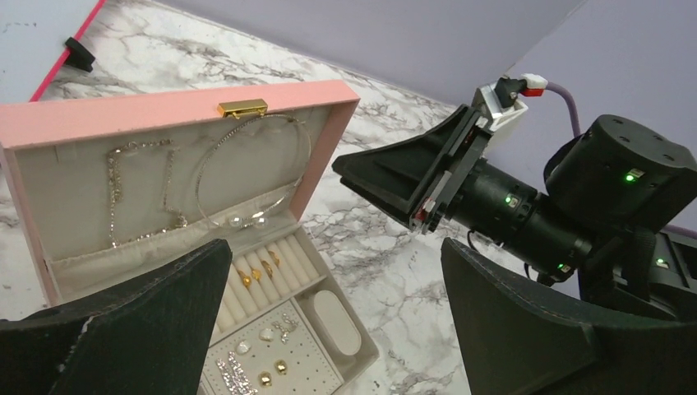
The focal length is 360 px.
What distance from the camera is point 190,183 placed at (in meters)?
0.26

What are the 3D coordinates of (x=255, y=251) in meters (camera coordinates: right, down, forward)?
(-0.102, 0.052, 0.374)

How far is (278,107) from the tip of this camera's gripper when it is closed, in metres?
0.13

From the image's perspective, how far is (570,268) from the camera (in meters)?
0.27

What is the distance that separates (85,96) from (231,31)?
11.65 inches

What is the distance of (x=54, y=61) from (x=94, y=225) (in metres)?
0.29

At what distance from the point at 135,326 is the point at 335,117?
0.844ft

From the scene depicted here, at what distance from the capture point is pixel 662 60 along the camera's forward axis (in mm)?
671

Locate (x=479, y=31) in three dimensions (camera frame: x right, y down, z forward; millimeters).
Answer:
(291, -387, 803)

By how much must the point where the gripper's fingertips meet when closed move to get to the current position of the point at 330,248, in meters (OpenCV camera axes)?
(-0.024, 0.048, 0.365)

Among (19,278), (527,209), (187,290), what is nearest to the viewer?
(187,290)

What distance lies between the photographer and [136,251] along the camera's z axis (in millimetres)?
264

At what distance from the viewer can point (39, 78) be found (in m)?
0.38

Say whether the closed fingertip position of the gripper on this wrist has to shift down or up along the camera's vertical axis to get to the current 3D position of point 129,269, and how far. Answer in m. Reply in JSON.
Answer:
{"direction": "down", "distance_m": 0.034}

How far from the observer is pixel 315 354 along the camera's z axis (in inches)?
13.53

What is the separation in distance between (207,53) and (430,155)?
0.46m

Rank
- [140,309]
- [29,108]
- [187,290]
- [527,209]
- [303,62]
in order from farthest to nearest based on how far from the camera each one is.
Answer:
[303,62], [527,209], [29,108], [187,290], [140,309]

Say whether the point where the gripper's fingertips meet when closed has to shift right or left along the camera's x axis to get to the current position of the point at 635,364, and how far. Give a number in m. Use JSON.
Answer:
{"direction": "right", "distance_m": 0.049}

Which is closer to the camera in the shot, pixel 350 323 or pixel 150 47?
pixel 350 323

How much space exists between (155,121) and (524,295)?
0.613 feet

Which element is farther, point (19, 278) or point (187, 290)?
point (19, 278)

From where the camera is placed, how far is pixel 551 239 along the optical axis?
27.0 centimetres

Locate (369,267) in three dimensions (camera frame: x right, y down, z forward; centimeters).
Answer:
(2.6, 9.8, 53.6)

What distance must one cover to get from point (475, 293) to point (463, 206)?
7.29 inches

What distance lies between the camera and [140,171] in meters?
0.22

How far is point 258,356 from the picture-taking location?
315mm

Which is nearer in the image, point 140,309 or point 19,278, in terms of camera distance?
point 140,309
